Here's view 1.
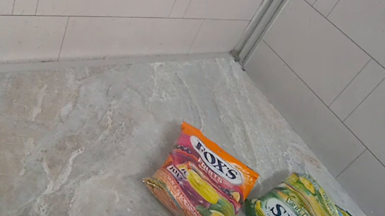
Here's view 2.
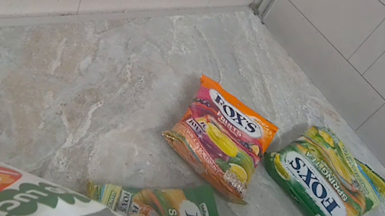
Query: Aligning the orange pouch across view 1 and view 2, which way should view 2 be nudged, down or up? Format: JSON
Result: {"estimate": "down"}
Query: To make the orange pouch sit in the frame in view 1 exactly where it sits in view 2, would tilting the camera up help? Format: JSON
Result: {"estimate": "no"}
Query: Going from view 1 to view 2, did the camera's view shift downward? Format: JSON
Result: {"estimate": "yes"}
